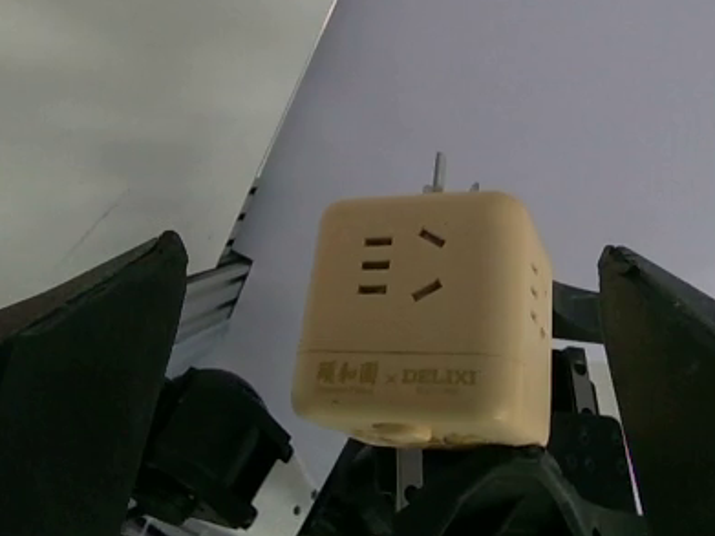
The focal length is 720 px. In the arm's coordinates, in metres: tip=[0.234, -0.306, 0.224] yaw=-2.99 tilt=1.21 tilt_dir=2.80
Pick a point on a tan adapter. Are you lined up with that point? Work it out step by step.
Tan adapter: pixel (426, 322)
Spot straight below the gripper: left of the image
Error right in the image ~ -0.009 m, after correcting for the viewing angle (in raw pixels, the point is right of the landing spot)
Error up in the image ~ -0.019 m
Image right, in the arm's axes = (cos(yaw), sin(yaw)) = (cos(-2.99), sin(-2.99)) = (-0.989, -0.151)
Image up, in the arm's axes = (-sin(yaw), cos(yaw)) = (0.151, -0.989)
Move = error right * image right + error up * image up = -0.009 * (-0.989, -0.151) + (-0.019) * (0.151, -0.989) = (0.006, 0.020) m
Goal = tip + move = (0.234, -0.306) + (0.006, 0.020) = (0.240, -0.286) m
Distance to move = sqrt(0.006**2 + 0.020**2) = 0.021 m
Lined up (within 0.02 m)? 0.021 >= 0.02, so no
